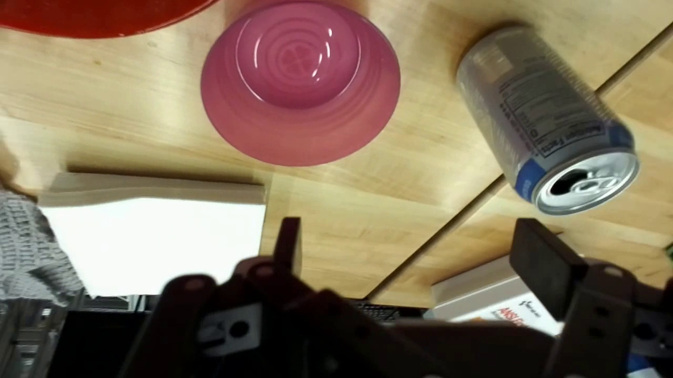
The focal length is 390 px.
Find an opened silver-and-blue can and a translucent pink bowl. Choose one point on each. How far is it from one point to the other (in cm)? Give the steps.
Opened silver-and-blue can: pixel (536, 105), depth: about 21.5 cm
Translucent pink bowl: pixel (299, 133), depth: about 28.6 cm
Gap across the image: about 13.9 cm
Depth gap = 28.6 - 21.5 = 7.1 cm
Distance = sqrt(gap across the image^2 + depth gap^2) = sqrt(13.9^2 + 7.1^2) = 15.6 cm
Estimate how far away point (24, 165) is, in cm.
30.2
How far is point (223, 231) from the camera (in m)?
0.336
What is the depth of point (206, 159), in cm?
32.5
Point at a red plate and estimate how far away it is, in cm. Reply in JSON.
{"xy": [100, 16], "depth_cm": 19.9}
